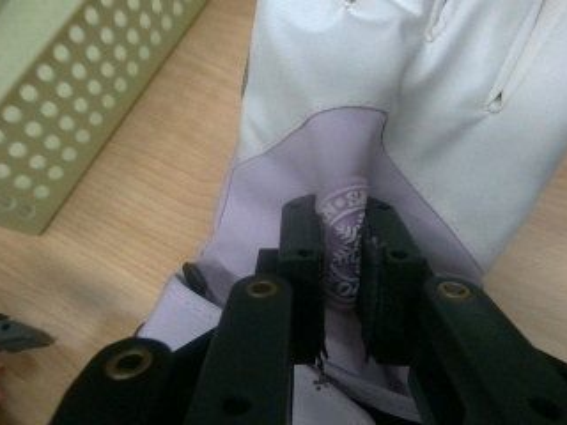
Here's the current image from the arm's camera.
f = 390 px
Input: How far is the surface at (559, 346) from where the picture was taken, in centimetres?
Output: Roughly 18.5 cm.
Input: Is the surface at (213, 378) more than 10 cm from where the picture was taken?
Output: No.
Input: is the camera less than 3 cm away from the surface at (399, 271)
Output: No.
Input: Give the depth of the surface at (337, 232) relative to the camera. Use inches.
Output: About 3.7 in from the camera.
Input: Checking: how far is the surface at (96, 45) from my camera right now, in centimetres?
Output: It's roughly 24.3 cm from the lens.
